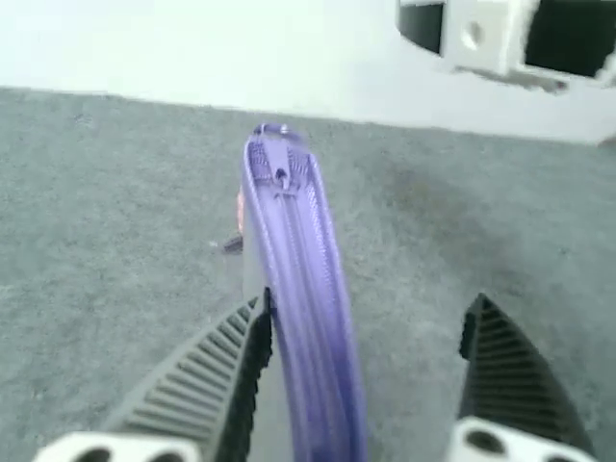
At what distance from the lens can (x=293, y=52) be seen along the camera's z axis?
1.634 ft

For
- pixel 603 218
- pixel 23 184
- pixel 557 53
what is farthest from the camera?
pixel 603 218

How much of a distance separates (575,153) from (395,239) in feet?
1.213

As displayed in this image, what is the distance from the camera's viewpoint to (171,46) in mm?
474

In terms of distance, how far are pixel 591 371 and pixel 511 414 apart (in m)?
0.378

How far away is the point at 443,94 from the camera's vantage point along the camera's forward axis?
566mm

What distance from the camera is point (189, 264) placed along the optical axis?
368mm

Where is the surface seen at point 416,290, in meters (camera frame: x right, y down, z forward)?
(0.102, 0.054, 0.401)

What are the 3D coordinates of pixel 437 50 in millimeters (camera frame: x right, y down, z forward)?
(63, -86, 208)

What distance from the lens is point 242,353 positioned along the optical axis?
10.2cm

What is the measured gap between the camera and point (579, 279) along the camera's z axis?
457 mm

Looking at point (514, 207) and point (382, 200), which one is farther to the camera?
point (514, 207)

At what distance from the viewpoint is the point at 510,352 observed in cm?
10.0

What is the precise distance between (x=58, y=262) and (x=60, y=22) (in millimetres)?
263

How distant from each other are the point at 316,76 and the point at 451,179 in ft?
0.673

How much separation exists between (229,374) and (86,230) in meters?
0.322

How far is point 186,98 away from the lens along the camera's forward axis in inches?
20.25

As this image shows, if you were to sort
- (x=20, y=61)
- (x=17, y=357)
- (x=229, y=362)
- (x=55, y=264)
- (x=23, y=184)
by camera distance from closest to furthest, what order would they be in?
(x=229, y=362) < (x=17, y=357) < (x=55, y=264) < (x=23, y=184) < (x=20, y=61)

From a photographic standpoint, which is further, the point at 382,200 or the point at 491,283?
the point at 382,200

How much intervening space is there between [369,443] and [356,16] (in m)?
0.424

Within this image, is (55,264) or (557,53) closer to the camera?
(557,53)

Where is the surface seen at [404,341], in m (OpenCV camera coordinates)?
(0.082, 0.091, 0.363)

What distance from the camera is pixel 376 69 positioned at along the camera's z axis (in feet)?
1.732
